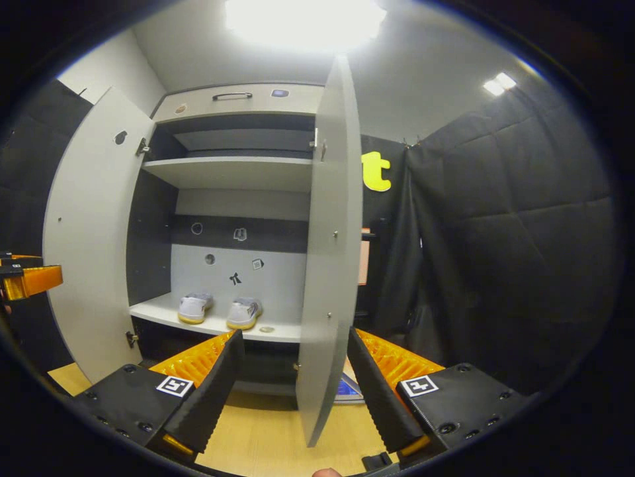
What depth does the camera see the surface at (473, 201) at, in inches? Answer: Maybe 27.7 inches.
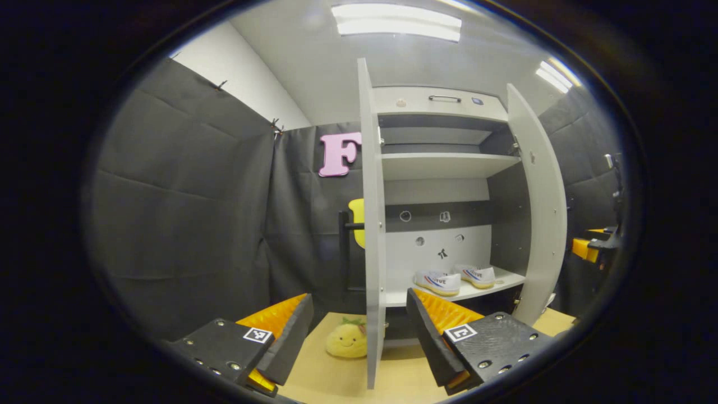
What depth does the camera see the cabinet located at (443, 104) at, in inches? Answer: Maybe 18.7 inches.
